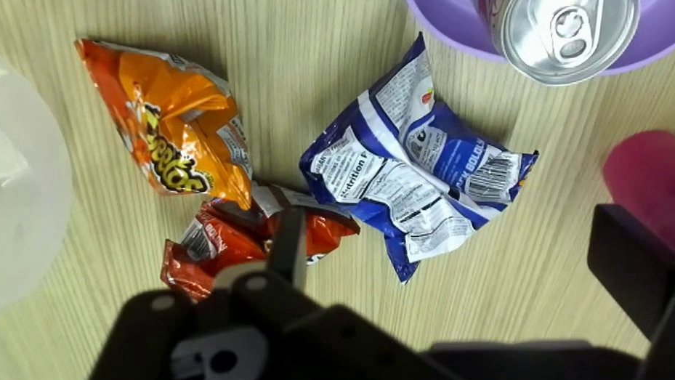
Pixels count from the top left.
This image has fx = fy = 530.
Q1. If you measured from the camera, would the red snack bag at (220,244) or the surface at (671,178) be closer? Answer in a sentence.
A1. The surface at (671,178) is the nearer one.

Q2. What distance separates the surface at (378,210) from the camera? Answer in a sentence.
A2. The surface at (378,210) sits about 35.4cm away.

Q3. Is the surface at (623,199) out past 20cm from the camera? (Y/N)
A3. Y.

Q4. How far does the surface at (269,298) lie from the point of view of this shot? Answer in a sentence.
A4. The camera is 10.8cm from the surface at (269,298).

